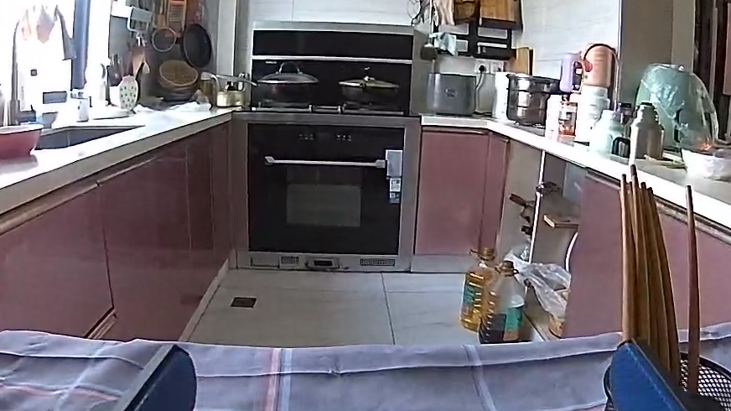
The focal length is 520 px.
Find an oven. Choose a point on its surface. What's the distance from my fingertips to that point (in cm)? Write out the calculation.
Where the fingertips would meet: at (401, 334), depth ~ 13.1 cm
Oven: at (330, 184), depth ~ 249.9 cm
Ahead = object depth - fingertip depth = 249.9 - 13.1 = 236.8 cm
Right of the fingertips ~ -34.6 cm
Down from the fingertips ~ -10.8 cm
Total distance = sqrt(ahead**2 + right**2 + down**2) = sqrt(236.8**2 + (-34.6)**2 + (-10.8)**2) = 239.6 cm
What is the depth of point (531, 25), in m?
2.767
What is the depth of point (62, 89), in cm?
191.2
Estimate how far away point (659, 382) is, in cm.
9.2
